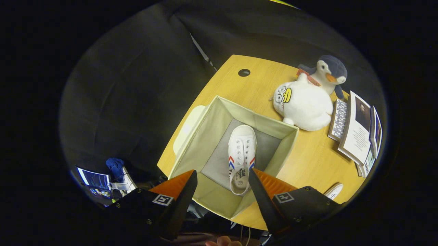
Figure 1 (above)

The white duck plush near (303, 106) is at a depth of nine inches.
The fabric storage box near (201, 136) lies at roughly eleven inches from the camera.
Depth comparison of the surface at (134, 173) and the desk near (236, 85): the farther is the surface at (134, 173).
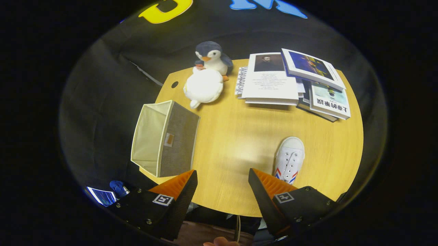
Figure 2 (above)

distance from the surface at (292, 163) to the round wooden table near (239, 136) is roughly eight inches
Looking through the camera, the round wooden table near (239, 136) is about fifteen inches away.
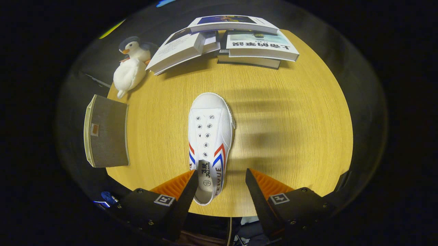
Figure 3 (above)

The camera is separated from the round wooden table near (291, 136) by eight inches.
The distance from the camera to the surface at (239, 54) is eight inches.
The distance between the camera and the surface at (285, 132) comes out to eight inches.
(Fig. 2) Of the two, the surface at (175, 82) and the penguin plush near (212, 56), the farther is the surface at (175, 82).
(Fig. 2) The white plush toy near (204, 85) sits fifteen inches from the camera.
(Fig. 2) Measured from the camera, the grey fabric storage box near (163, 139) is eleven inches away.
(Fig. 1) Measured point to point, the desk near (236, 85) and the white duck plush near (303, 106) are twelve inches apart.
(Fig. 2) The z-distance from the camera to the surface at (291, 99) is ten inches.
